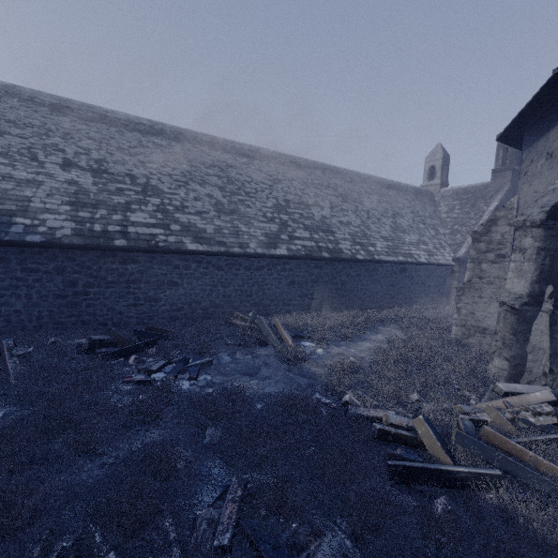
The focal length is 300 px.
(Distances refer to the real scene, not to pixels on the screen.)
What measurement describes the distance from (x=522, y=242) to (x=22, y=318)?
12749 millimetres

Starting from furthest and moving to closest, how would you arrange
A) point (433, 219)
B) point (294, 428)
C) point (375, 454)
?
point (433, 219) → point (294, 428) → point (375, 454)

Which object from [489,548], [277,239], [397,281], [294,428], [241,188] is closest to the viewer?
[489,548]

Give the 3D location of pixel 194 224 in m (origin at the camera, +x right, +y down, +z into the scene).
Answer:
(-3.10, -2.01, 11.00)

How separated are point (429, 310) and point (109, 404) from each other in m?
14.9

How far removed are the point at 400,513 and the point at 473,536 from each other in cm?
69

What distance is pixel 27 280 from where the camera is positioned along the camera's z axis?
819 centimetres

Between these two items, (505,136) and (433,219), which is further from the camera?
(433,219)

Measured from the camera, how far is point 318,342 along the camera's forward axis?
9.56 metres

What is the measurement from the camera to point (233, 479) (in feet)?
12.4

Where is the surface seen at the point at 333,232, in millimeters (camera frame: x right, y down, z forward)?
(2666, -2312, 14657)

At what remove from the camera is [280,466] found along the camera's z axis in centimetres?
397

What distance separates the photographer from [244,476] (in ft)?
12.5

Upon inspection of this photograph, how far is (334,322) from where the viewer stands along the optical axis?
12017mm

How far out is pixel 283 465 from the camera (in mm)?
4034

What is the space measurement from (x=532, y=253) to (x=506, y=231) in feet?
11.9

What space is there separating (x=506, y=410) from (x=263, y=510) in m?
4.56

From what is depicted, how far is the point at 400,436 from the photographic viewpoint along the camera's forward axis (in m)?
4.42

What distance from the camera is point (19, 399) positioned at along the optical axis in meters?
5.35

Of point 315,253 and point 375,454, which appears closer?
point 375,454

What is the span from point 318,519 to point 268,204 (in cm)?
1251

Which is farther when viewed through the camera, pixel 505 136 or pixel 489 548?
pixel 505 136

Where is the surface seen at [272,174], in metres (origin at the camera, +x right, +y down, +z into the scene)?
(-0.36, -5.78, 16.54)
